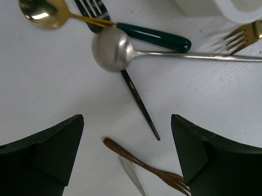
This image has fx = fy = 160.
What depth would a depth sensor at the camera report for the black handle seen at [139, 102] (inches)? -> 8.1 inches.
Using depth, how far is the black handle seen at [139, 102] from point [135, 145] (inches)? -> 2.7 inches.
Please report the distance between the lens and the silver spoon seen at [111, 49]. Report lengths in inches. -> 6.9 inches.
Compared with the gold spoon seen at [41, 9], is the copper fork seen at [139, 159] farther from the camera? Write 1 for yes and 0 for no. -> 1
